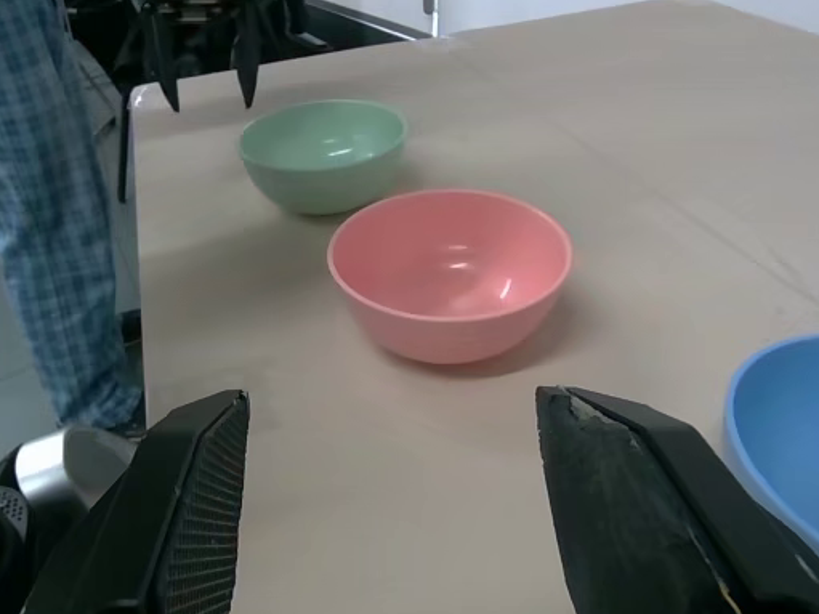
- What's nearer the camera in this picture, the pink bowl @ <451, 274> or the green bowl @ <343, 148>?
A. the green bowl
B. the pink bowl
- B
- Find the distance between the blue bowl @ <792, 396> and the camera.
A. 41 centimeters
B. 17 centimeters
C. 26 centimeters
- C
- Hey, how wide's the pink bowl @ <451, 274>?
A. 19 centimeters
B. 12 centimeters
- B
